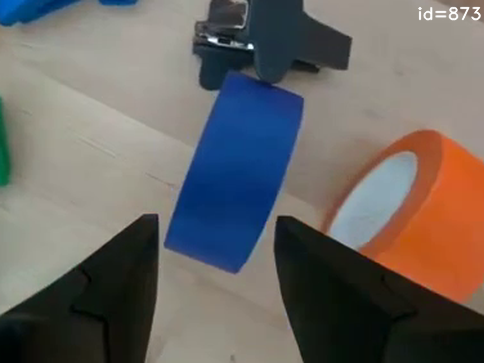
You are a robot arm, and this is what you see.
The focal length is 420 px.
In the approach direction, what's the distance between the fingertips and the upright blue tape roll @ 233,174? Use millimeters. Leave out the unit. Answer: 7
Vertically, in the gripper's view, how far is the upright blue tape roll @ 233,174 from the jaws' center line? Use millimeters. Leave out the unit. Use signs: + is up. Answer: 14
